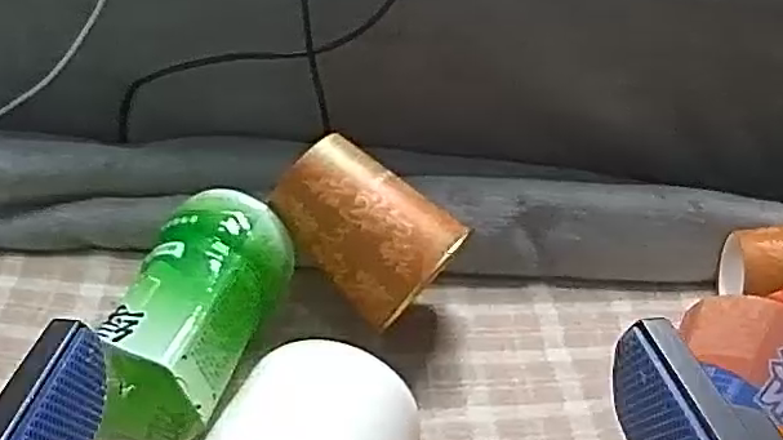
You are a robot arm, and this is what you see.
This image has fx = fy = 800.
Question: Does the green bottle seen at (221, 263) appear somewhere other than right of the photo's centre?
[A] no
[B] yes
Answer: B

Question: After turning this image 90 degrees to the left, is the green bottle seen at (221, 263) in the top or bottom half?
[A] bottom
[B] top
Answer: A

